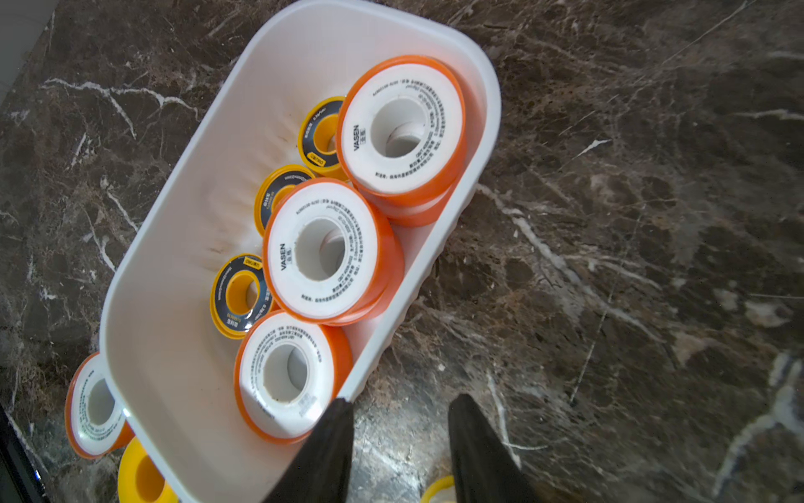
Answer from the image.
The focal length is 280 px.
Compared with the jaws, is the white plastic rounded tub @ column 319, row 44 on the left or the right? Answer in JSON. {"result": "left"}
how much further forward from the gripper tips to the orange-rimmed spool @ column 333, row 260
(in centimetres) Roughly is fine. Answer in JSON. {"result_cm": 8}
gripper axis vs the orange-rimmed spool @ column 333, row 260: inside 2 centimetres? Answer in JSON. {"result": false}
